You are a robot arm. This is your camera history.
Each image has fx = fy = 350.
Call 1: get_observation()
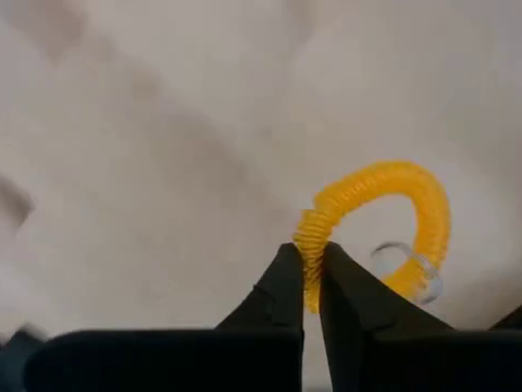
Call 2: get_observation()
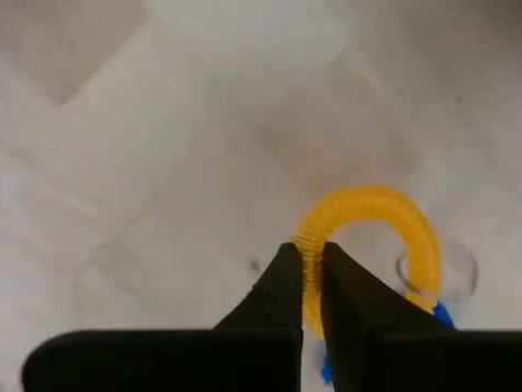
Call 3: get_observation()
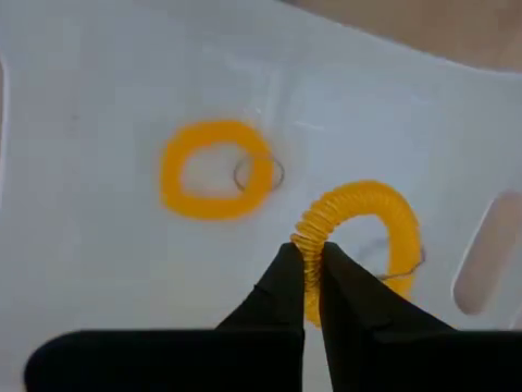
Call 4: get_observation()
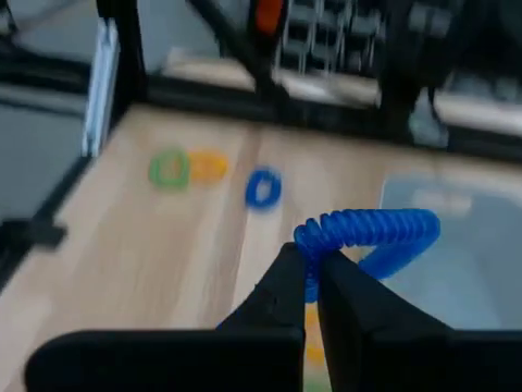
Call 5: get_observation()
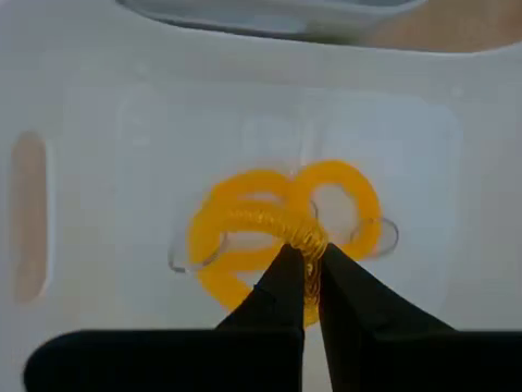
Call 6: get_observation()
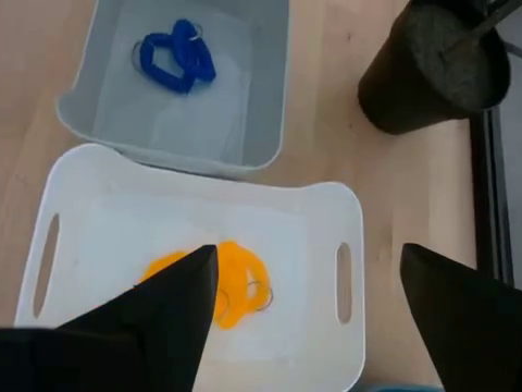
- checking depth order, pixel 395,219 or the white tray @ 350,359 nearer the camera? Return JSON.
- {"value": "white tray @ 350,359"}
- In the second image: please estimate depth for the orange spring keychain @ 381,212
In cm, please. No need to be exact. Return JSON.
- {"value_cm": 12}
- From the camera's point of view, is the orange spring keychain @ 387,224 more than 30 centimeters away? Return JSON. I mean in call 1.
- {"value": false}
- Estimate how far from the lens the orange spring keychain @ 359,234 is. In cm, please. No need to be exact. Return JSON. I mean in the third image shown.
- {"value_cm": 19}
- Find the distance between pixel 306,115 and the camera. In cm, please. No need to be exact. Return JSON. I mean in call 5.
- {"value_cm": 18}
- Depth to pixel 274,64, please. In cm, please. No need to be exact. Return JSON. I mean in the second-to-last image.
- {"value_cm": 17}
